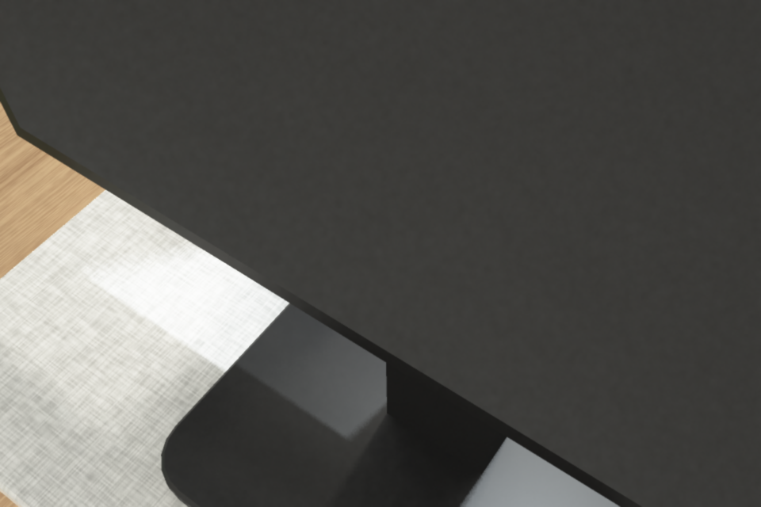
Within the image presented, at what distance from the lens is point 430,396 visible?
1.208 ft

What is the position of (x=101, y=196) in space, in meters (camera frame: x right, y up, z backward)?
(-0.173, 0.035, -0.515)

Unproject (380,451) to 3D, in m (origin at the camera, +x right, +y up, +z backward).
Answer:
(0.000, -0.095, -0.401)

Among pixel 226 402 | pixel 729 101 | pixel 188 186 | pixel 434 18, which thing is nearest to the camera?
pixel 729 101

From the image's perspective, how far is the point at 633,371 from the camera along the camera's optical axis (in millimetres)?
246

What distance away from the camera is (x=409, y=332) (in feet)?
1.037

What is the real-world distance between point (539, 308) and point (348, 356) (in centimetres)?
19.4

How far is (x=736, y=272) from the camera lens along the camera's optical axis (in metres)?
0.195

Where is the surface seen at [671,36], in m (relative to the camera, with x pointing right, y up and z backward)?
(0.057, 0.043, -0.163)

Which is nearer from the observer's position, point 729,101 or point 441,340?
point 729,101

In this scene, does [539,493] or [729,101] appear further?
[539,493]

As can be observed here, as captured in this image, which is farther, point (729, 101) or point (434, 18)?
point (434, 18)

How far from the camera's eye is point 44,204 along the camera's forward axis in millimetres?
1336

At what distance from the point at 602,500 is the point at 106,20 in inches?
11.57

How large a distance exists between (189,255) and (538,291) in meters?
0.287

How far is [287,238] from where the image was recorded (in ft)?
1.064

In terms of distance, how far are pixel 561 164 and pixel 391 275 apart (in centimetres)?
10.2

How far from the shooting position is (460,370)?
12.29 inches

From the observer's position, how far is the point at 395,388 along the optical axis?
385mm

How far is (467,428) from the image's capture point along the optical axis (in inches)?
14.48

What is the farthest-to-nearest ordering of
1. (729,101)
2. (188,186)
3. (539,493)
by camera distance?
(539,493), (188,186), (729,101)

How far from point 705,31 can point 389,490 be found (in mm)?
283

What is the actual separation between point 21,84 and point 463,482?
0.904 feet
